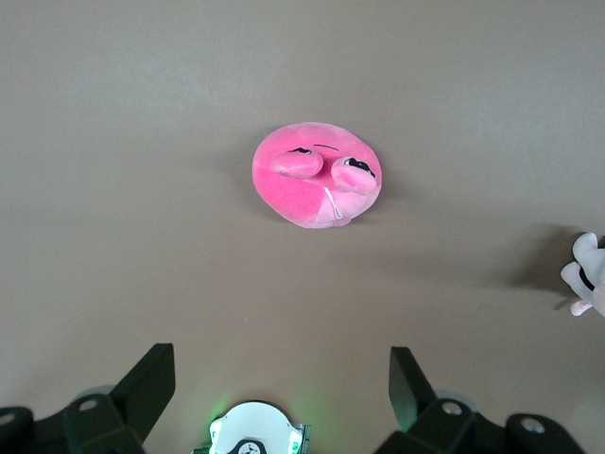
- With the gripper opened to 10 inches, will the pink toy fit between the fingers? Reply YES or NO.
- YES
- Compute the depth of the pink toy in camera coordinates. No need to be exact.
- Approximately 18 inches
